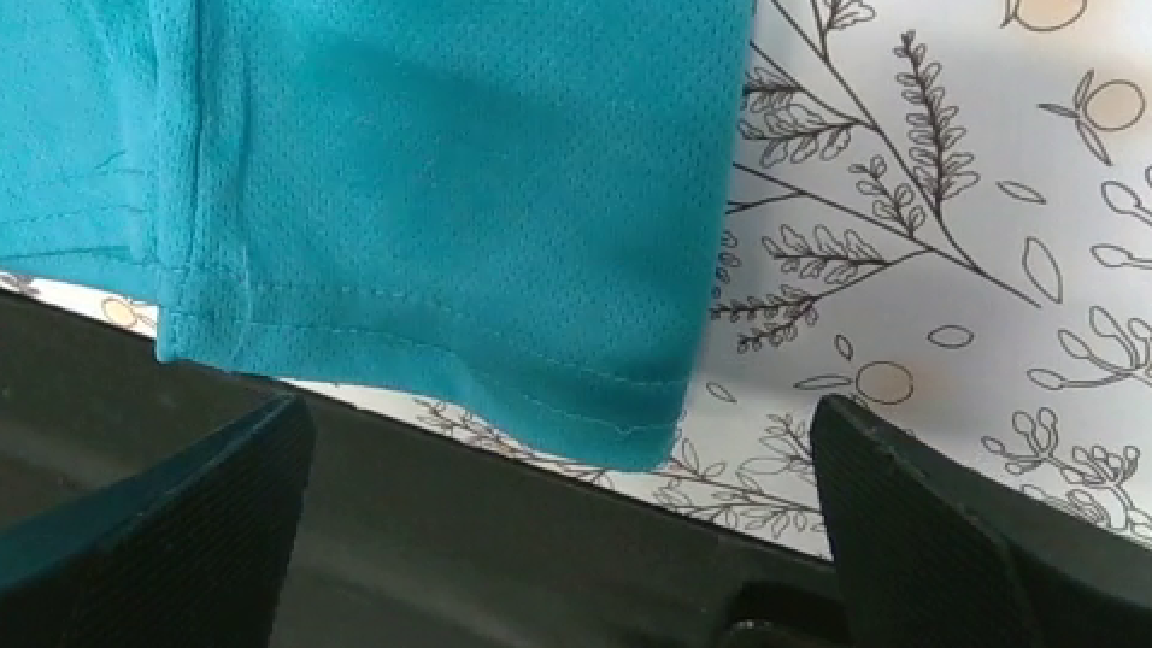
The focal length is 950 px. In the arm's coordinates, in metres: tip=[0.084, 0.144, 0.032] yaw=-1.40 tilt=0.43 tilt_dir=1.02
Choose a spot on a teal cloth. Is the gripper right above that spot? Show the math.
Teal cloth: pixel (316, 30)
Spot straight below the gripper: (576, 382)
Error right in the image: about -0.043 m
Error up in the image: about 0.053 m
Image right, in the arm's axes = (cos(yaw), sin(yaw)) = (cos(-1.40), sin(-1.40)) = (0.170, -0.985)
Image up, in the arm's axes = (-sin(yaw), cos(yaw)) = (0.985, 0.170)
Move = error right * image right + error up * image up = -0.043 * (0.170, -0.985) + 0.053 * (0.985, 0.170) = (0.045, 0.051) m
Goal = tip + move = (0.084, 0.144) + (0.045, 0.051) = (0.129, 0.195) m
Distance to move = sqrt(0.045^2 + 0.051^2) = 0.068 m
Lined up (within 0.02 m)? 0.068 >= 0.02, so no
